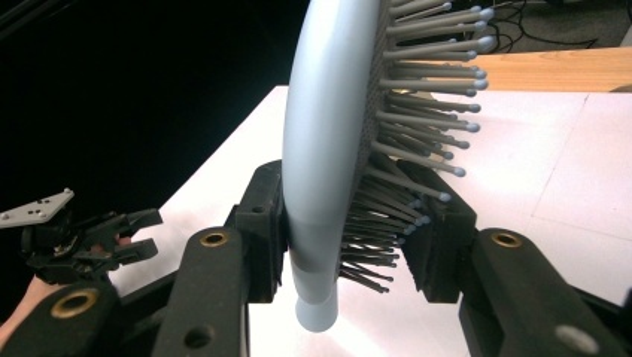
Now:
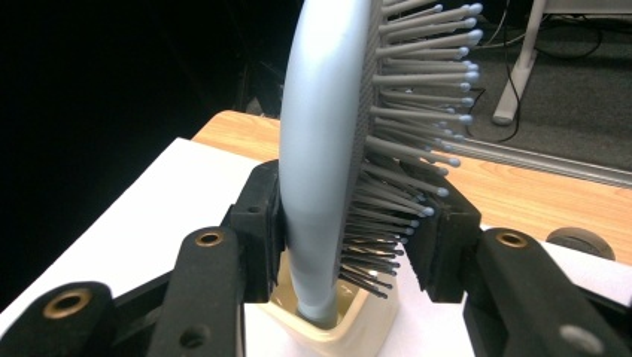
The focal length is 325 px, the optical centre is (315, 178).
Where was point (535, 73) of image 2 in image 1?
out of view
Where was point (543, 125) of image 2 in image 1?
out of view
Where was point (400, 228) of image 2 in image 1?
on the gripper
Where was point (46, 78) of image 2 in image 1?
[182, 69]
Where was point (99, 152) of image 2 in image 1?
[217, 129]
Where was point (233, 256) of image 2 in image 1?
on the gripper
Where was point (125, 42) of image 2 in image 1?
[235, 37]
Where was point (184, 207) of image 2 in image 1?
[282, 126]
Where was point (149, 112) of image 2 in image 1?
[254, 96]
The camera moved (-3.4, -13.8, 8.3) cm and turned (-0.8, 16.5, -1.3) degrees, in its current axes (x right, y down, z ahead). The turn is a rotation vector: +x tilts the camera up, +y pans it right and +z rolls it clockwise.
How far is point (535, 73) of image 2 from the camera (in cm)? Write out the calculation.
Match in image 1: out of view, so can't triangulate
Depth: about 138.3 cm
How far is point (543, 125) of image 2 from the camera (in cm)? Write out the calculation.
Match in image 1: out of view, so can't triangulate
Depth: about 119.8 cm
